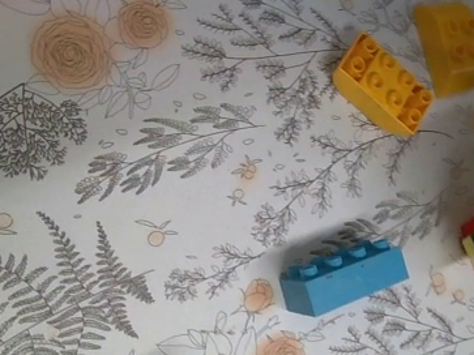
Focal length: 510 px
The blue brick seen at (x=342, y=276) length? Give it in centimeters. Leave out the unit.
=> 7.0
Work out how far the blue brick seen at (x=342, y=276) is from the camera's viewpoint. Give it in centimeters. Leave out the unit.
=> 26.8
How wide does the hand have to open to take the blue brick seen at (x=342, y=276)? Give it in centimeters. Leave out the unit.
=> 2.7
